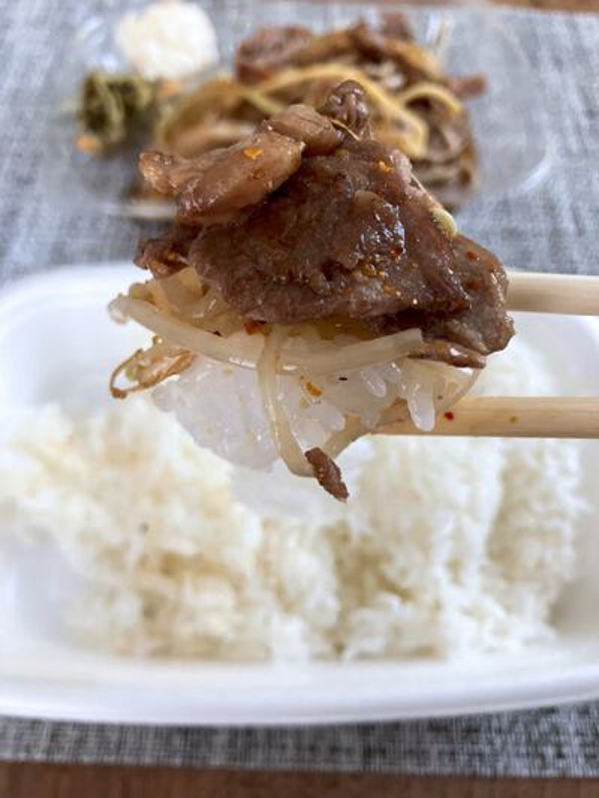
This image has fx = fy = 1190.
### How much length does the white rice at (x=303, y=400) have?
approx. 47 millimeters

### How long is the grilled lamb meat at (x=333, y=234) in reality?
approx. 54 millimeters

